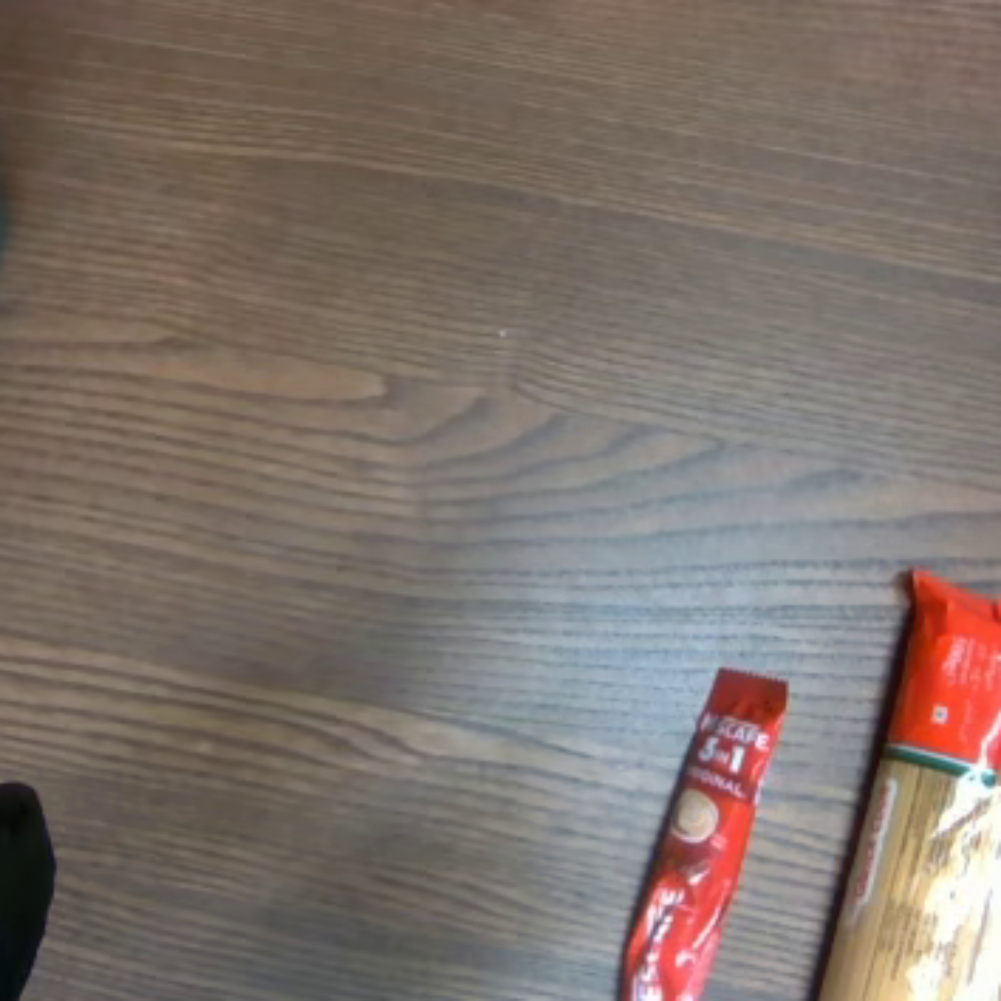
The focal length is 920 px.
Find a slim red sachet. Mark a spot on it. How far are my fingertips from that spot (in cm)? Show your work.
Where the fingertips would meet: at (514, 837), depth ~ 9.5 cm
Slim red sachet: at (671, 948), depth ~ 30.5 cm
Forward = object depth - fingertip depth = 30.5 - 9.5 = 21.0 cm
Right of the fingertips ~ 5.0 cm
Down from the fingertips ~ 11.2 cm
Total distance = sqrt(forward**2 + right**2 + down**2) = sqrt(21.0**2 + 5.0**2 + 11.2**2) = 24.3 cm
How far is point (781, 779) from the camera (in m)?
0.329
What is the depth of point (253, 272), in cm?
36.1
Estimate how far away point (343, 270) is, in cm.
36.3
